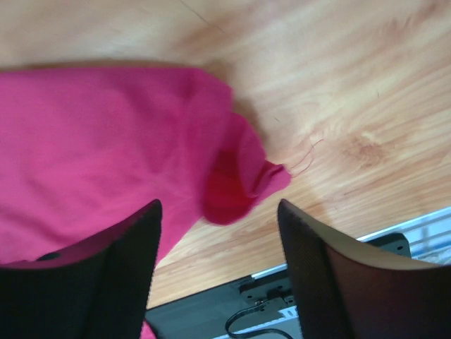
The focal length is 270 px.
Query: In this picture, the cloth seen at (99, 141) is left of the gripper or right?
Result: left
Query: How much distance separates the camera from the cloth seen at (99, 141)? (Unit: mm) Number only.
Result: 209
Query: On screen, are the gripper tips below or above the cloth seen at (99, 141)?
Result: below
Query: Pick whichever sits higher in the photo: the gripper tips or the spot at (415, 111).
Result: the spot at (415, 111)
